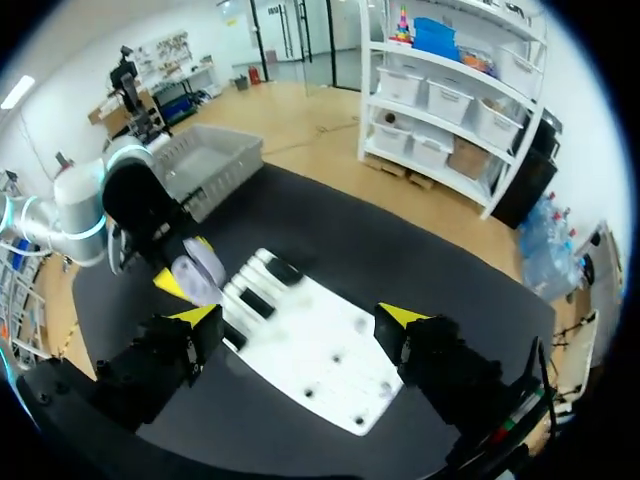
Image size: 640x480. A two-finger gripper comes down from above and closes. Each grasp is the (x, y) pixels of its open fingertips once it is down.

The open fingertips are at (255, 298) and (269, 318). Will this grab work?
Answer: No

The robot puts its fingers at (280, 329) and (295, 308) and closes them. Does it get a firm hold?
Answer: No

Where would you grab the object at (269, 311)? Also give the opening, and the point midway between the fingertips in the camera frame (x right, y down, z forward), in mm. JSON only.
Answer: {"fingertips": [[250, 316], [268, 295]], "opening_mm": 42, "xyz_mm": [-69, 106, 290]}

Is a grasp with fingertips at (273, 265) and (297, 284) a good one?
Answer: No

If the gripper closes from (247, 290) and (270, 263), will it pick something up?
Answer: No

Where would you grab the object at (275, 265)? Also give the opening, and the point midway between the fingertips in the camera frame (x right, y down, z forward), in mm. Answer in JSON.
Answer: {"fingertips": [[274, 287], [294, 262]], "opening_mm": 49, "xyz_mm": [-33, 63, 313]}

